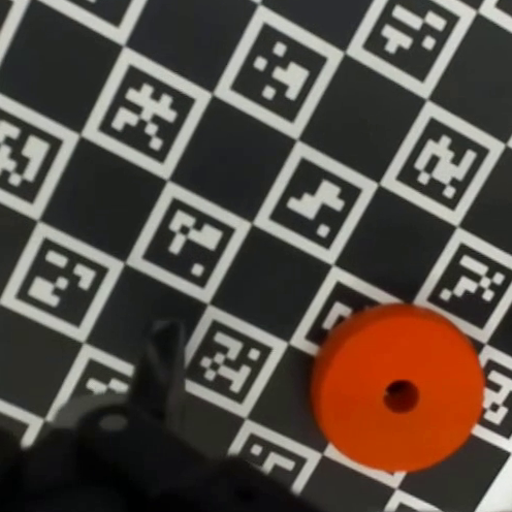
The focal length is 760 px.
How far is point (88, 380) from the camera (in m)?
0.166
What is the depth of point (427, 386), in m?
0.161
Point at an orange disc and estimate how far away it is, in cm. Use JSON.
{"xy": [396, 374], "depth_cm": 16.0}
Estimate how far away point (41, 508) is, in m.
0.110
